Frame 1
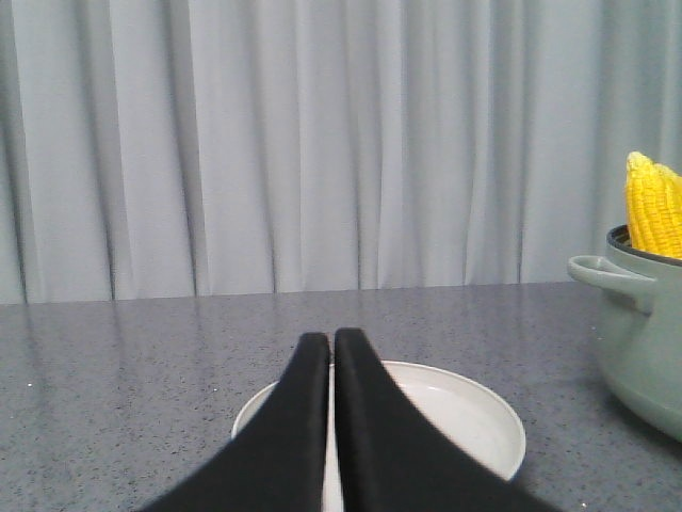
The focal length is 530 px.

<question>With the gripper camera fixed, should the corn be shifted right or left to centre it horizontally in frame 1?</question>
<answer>Left.</answer>
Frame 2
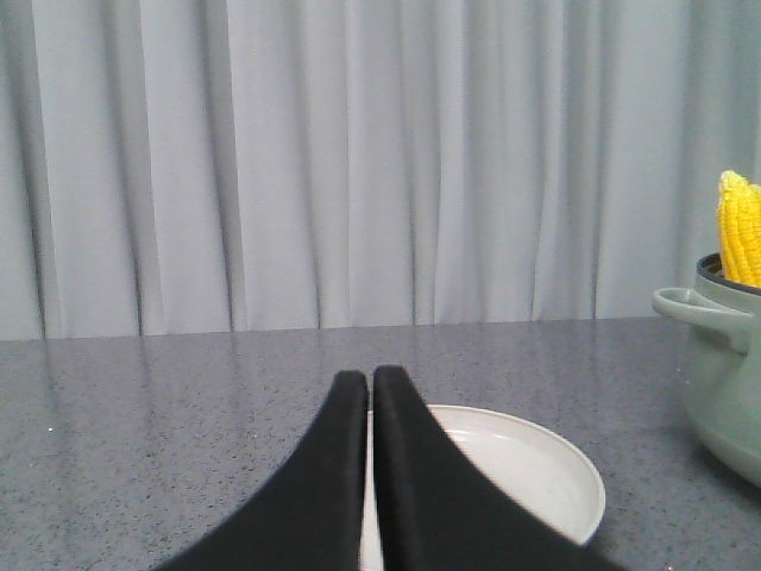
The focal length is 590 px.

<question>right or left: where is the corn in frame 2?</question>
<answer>Right.</answer>
